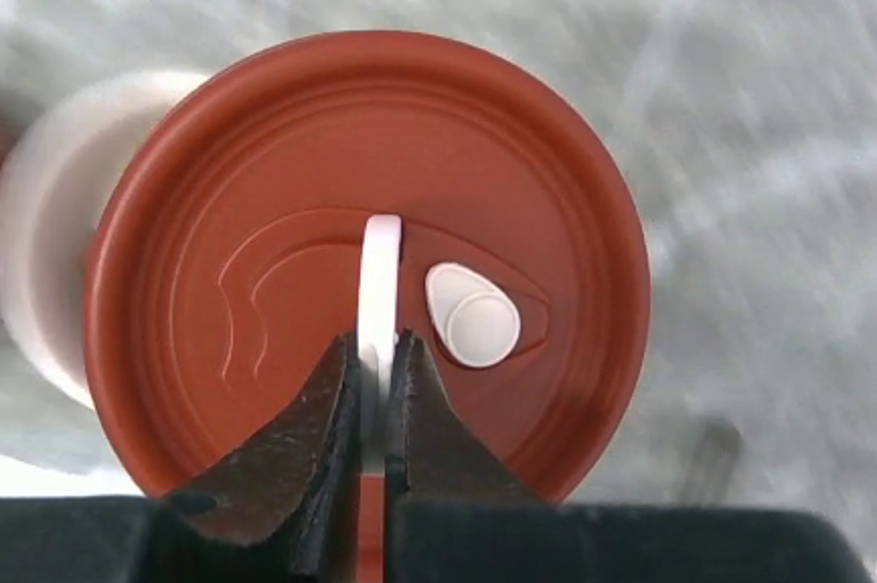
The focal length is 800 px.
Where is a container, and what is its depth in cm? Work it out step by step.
Position in the image: (65, 162)
Endpoints: (23, 354), (120, 76)
Span in the image = √((120 − 23)² + (354 − 76)²) = 294 px
Real span ≈ 9.4 cm
Depth = focal length × real span ÷ span in the image = 800 × 9.4 ÷ 294 = 25.6 cm
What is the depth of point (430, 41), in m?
0.15
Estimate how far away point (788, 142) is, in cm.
30.6
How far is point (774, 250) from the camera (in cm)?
30.5
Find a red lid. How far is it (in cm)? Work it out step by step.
Position in the image: (227, 239)
Endpoints: (91, 260), (646, 268)
Span in the image = √((646 − 91)² + (268 − 260)²) = 555 px
Real span ≈ 10.9 cm
Depth = focal length × real span ÷ span in the image = 800 × 10.9 ÷ 555 = 15.7 cm
